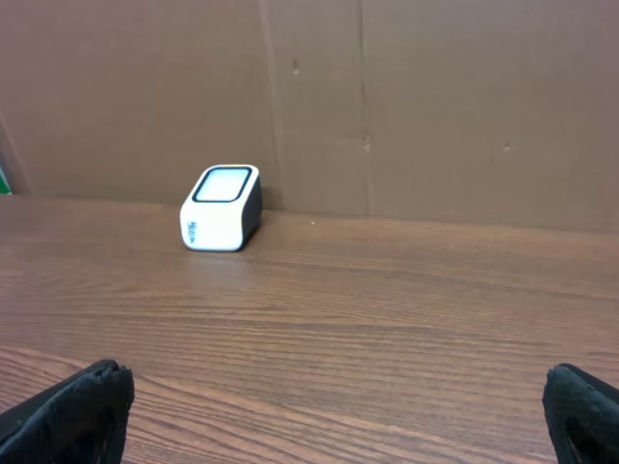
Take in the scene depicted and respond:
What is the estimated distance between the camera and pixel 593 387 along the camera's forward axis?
2.91 inches

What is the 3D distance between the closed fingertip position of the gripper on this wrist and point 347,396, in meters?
0.256

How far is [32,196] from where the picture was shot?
911 millimetres

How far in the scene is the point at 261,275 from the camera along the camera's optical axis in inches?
20.45

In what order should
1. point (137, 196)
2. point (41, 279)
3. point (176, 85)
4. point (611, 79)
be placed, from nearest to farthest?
point (611, 79), point (41, 279), point (176, 85), point (137, 196)

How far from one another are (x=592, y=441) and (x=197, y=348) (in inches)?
14.70

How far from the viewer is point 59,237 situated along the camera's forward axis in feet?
2.264

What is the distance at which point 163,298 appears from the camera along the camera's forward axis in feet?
1.624

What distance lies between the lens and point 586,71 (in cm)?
46.8

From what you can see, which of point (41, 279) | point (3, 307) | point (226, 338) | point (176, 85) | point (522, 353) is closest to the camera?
point (522, 353)

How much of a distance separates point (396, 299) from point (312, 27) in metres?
0.385

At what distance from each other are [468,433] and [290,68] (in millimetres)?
514

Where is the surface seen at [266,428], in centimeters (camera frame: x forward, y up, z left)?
(31.2, -14.5, 3.1)

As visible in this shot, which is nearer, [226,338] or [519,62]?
[226,338]

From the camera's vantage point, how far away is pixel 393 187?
24.52 inches

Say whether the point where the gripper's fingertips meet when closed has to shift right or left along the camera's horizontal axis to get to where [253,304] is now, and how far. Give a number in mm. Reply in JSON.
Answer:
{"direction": "left", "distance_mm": 68}

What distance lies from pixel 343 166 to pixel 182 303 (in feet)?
1.013

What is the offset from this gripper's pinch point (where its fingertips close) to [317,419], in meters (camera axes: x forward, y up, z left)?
(0.219, -0.106, 0.001)

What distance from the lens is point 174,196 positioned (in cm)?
79.9

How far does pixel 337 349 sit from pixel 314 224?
0.955 ft

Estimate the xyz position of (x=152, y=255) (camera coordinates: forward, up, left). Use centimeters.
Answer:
(59.9, -3.3, 21.5)

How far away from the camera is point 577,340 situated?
0.356 m

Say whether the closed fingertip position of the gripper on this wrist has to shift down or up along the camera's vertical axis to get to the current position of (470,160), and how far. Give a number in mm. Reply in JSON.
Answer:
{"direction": "up", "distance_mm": 134}

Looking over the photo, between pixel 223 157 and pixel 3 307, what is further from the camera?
pixel 223 157

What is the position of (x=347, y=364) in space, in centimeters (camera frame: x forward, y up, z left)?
(36.4, -11.6, -3.4)

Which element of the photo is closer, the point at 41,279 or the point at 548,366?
the point at 548,366
